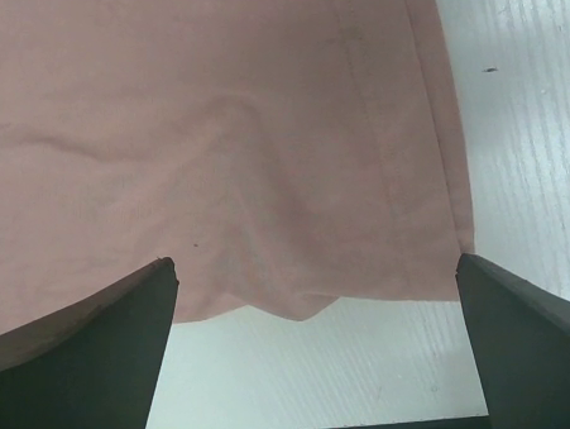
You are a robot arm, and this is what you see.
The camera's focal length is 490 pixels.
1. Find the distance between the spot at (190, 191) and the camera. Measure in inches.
10.0 in
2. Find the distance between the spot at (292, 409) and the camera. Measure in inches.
12.0 in
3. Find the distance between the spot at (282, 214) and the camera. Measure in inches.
9.7 in
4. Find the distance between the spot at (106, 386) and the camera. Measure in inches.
4.1 in
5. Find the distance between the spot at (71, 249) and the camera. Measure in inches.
11.6 in
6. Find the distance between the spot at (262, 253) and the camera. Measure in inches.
10.2 in
